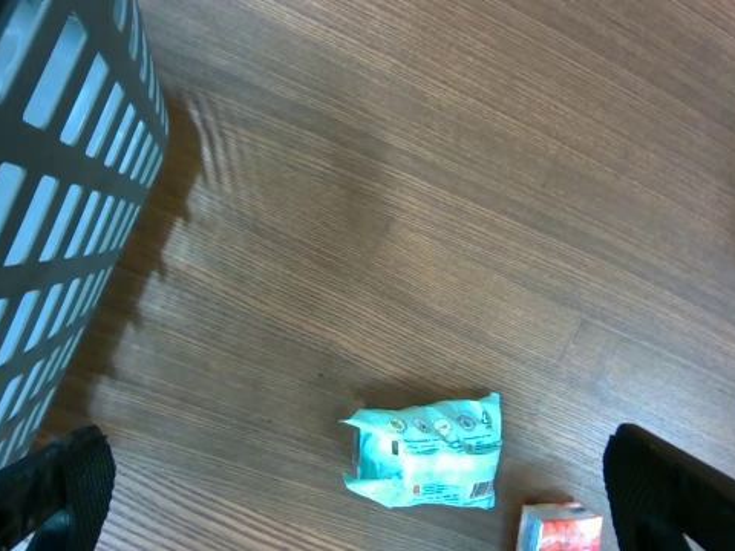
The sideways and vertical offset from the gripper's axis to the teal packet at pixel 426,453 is 4.1 centimetres to the right and 16.7 centimetres down.
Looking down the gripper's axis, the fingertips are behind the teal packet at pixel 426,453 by 16.3 centimetres.
